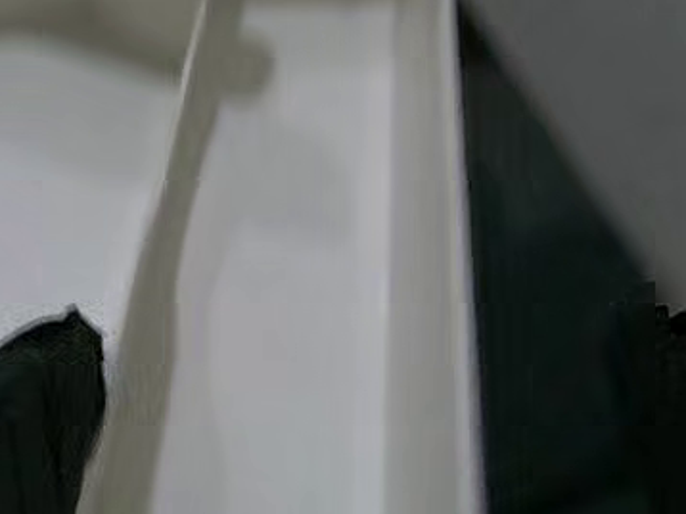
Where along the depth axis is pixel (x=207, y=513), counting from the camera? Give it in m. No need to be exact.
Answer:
0.13
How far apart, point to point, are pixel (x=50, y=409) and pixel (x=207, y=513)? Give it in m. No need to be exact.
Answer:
0.05
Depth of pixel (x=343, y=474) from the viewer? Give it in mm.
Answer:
139
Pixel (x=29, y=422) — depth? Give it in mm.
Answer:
78
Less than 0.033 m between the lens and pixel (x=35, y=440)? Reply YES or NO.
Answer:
NO
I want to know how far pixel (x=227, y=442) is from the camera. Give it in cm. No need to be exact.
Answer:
14
